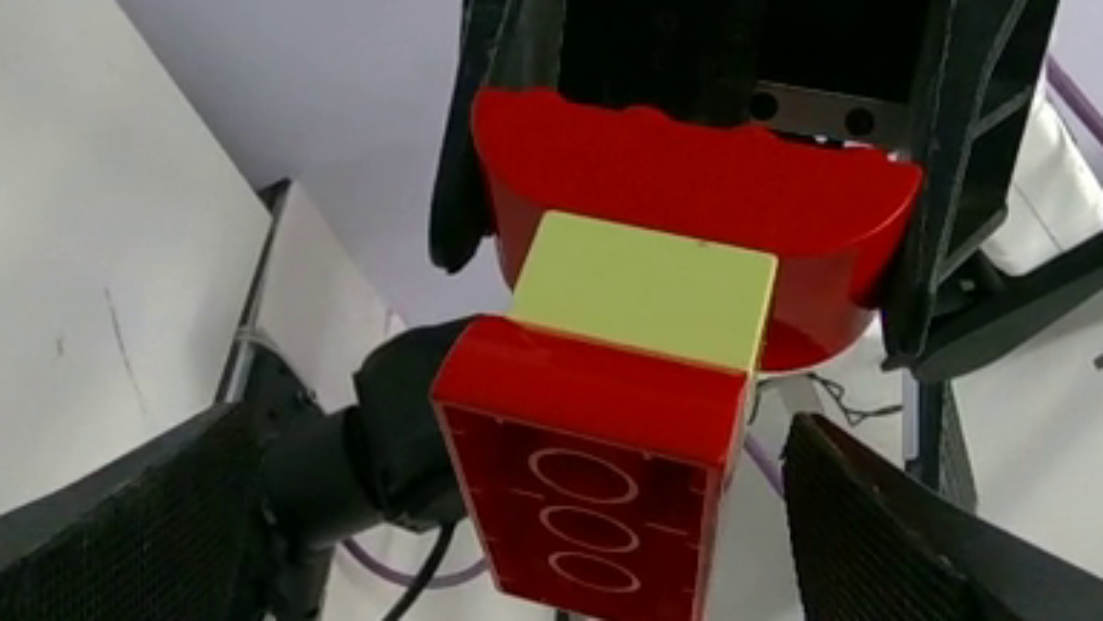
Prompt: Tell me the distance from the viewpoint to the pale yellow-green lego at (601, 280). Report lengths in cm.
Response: 14.0

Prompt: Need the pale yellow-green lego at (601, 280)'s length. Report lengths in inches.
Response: 1.2

